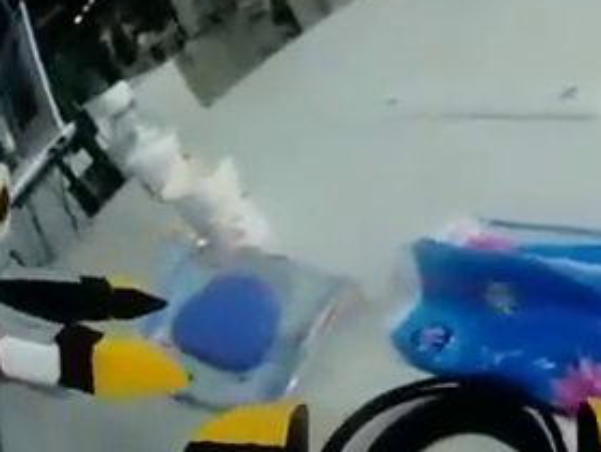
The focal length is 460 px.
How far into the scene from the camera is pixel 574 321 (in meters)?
0.183

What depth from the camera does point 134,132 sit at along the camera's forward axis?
397 mm

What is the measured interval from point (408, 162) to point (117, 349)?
27.9 cm

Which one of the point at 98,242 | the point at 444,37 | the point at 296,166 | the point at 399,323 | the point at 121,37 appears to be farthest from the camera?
the point at 121,37

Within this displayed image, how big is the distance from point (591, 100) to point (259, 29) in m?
5.164

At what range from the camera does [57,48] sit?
4461 millimetres

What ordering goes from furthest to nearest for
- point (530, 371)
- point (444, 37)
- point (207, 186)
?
point (444, 37)
point (207, 186)
point (530, 371)

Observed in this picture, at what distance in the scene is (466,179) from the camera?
321mm

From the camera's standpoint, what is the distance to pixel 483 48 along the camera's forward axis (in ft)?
1.567

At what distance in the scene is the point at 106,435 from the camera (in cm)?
32.9

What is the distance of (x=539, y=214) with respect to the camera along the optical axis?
10.13 inches

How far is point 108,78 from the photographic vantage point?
16.022 ft

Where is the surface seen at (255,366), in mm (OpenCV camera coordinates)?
(-32, 89, 283)

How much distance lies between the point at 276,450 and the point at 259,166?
1.518 feet

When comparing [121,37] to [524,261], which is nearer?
[524,261]

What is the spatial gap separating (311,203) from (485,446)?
0.889 feet

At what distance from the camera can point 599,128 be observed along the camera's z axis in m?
0.279

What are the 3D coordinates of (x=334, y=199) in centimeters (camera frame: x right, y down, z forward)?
(3.0, -2.3, 39.6)

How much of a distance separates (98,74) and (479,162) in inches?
213.83

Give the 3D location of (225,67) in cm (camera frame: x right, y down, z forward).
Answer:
(-90.8, -171.2, 483.9)

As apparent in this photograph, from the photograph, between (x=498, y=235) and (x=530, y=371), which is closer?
(x=530, y=371)

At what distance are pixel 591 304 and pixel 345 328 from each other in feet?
0.487
